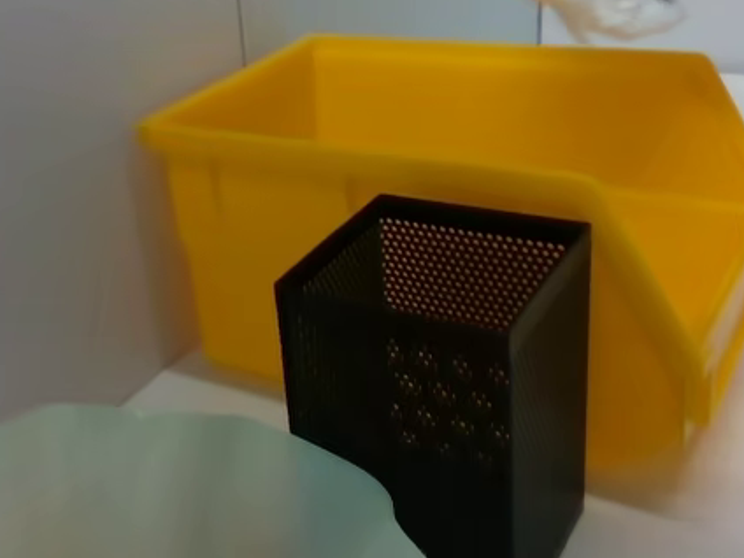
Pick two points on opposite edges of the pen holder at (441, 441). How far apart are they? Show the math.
Actual size ≈ 9.7 cm
Opposite edges: (289, 410), (585, 417)
Apparent size = √((585 − 289)² + (417 − 410)²) = 296 px
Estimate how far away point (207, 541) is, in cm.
33.3
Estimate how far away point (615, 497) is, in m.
0.373
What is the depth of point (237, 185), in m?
0.415
